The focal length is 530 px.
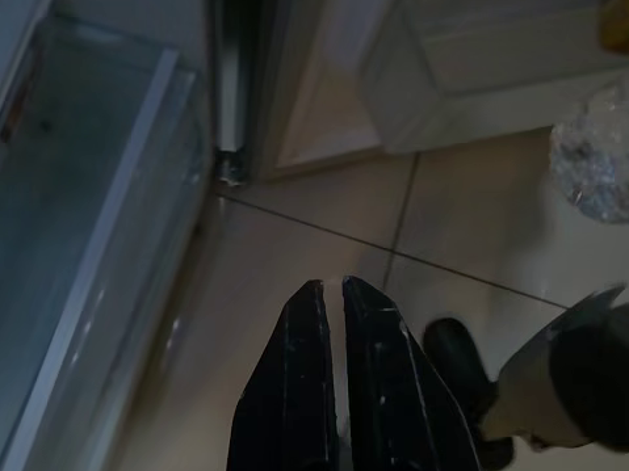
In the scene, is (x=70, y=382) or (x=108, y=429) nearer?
(x=70, y=382)

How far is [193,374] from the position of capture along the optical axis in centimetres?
64.2

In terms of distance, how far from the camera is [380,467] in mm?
68

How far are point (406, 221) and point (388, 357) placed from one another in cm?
66.4

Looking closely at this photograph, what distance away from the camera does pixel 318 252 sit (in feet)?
2.307

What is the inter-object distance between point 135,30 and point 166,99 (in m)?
0.051

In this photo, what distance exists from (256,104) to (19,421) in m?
0.309

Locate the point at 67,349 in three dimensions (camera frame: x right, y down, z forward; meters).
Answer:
(-0.154, 0.071, 0.319)

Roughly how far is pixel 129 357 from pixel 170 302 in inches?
5.12

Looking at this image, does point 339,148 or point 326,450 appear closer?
point 326,450

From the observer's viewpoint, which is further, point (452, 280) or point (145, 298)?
point (452, 280)

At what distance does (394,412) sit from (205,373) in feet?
2.000

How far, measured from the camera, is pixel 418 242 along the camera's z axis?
2.391 ft

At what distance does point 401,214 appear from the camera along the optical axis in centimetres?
73.2

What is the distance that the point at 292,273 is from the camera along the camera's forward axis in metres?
0.692

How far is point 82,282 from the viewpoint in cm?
32.9

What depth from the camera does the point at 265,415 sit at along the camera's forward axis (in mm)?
71

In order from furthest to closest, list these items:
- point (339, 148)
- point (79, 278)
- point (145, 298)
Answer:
1. point (339, 148)
2. point (145, 298)
3. point (79, 278)

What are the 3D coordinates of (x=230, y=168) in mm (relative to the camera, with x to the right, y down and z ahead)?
(-109, -87, 677)

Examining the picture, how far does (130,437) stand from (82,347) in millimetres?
325

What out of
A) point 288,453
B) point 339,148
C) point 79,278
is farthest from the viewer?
point 339,148

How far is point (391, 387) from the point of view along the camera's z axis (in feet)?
0.247

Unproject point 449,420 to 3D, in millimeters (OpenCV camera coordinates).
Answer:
(19, 26, 73)
